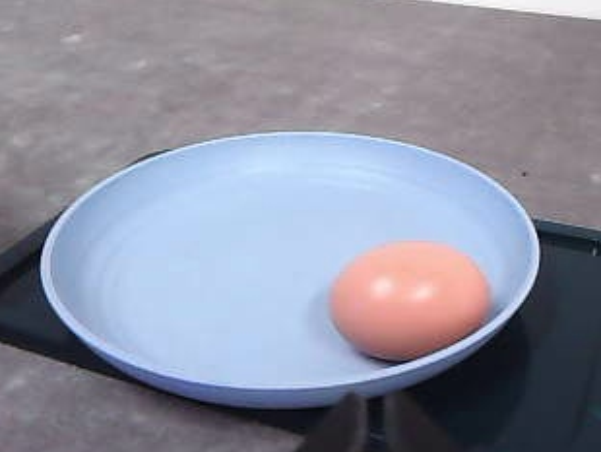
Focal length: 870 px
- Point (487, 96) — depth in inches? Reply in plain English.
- From the lens, point (487, 96) is about 22 inches away.
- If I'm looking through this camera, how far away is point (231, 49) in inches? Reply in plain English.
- Along the camera's viewing axis, point (231, 49) is 25 inches out.
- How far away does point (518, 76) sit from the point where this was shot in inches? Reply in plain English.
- From the lens, point (518, 76) is about 23 inches away.
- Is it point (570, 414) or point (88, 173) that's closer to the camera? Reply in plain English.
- When point (570, 414) and point (88, 173) are compared by distance to the camera, the closer is point (570, 414).
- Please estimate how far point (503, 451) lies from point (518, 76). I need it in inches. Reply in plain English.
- The real-world distance between point (503, 451) and point (518, 76) is approximately 14 inches.
